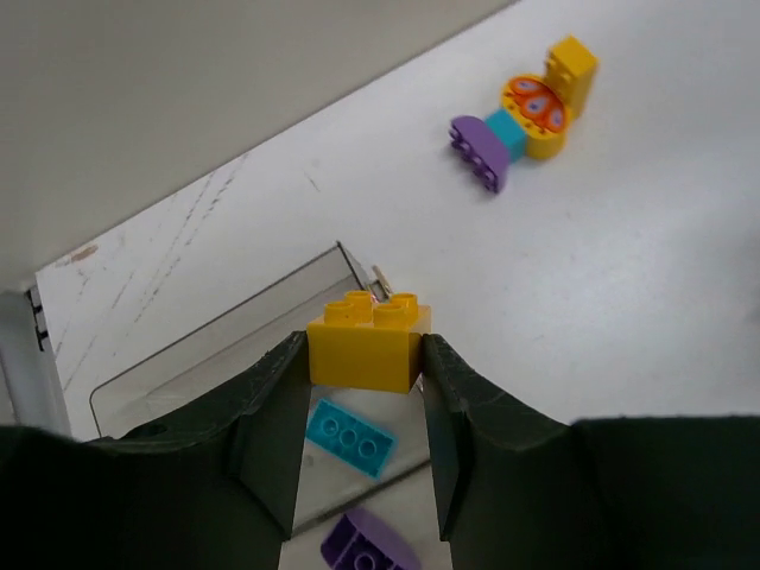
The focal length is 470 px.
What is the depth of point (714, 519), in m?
0.03
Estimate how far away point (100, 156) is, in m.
0.38
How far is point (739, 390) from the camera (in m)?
0.31
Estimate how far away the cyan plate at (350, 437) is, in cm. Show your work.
True span ≈ 3.4 cm
Edges: (338, 458), (361, 416)
Span in the image = √((361 − 338)² + (458 − 416)²) = 48 px
Depth = focal length × true span / span in the image = 470 × 3.4 / 48 = 33.3 cm
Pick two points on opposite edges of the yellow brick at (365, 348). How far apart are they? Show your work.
True span ≈ 3.0 cm
Edges: (362, 388), (371, 294)
Span in the image = √((371 − 362)² + (388 − 294)²) = 94 px
